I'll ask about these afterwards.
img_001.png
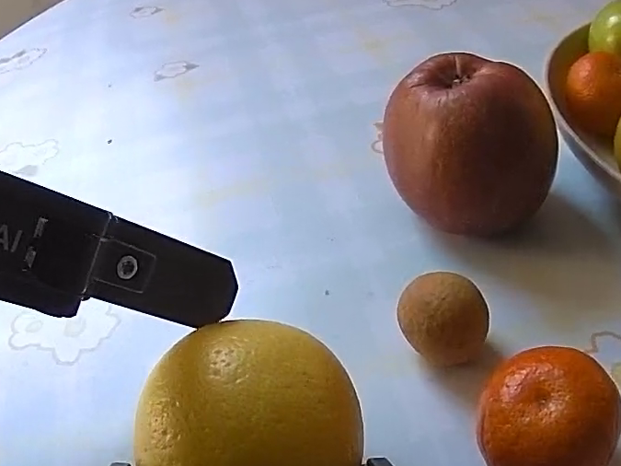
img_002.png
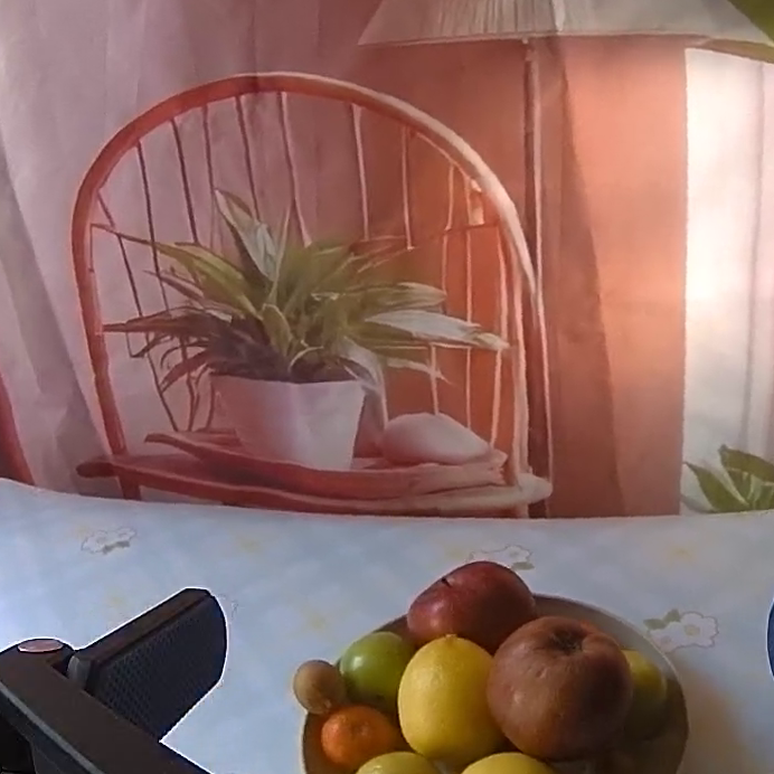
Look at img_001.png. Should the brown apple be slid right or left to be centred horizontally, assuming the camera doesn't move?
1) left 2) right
1
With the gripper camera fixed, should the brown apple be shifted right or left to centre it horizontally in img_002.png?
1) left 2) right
1
